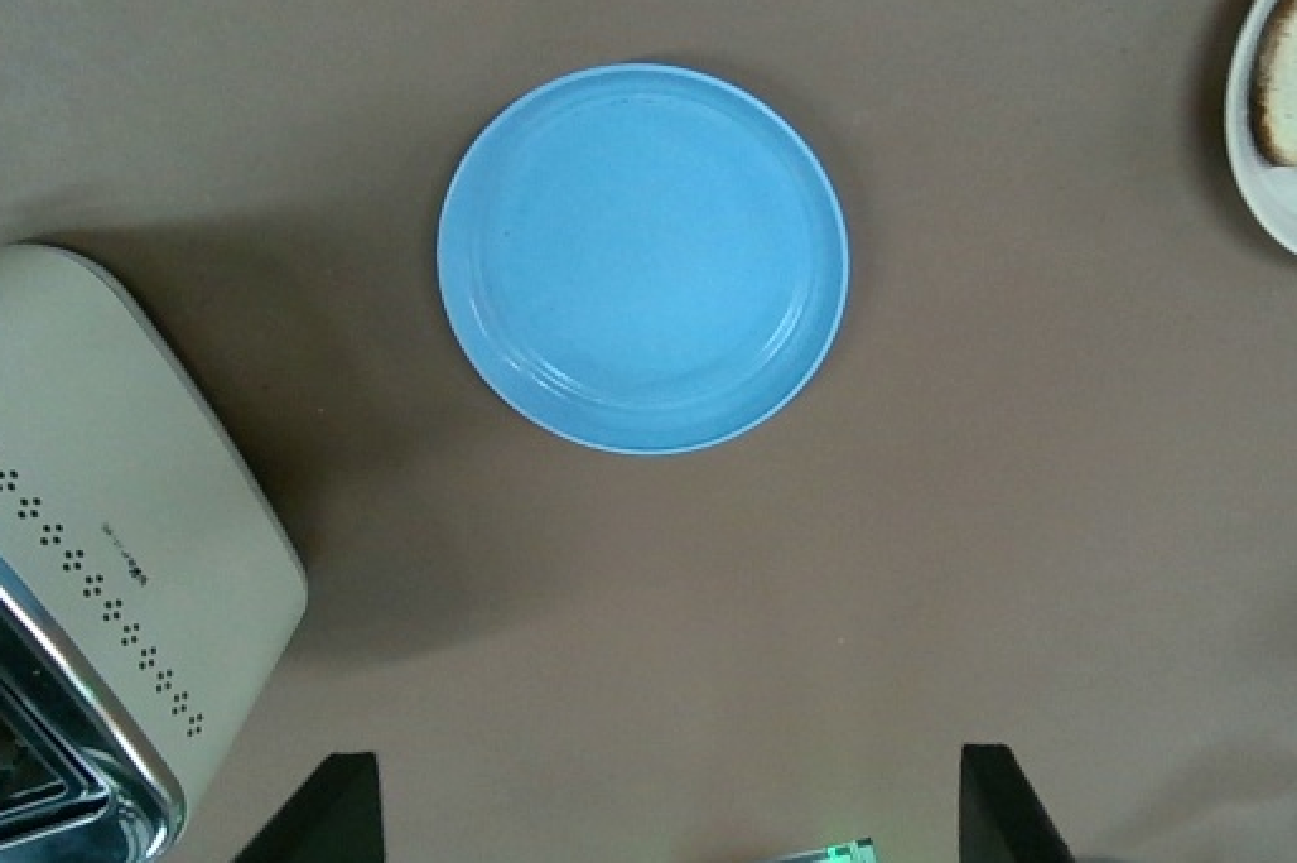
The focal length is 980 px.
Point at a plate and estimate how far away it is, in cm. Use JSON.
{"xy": [644, 248], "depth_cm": 48.6}
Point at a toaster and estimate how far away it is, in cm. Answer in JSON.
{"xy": [112, 566], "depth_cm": 40.5}
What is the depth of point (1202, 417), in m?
0.554
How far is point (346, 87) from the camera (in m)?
0.452
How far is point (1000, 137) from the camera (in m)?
0.479
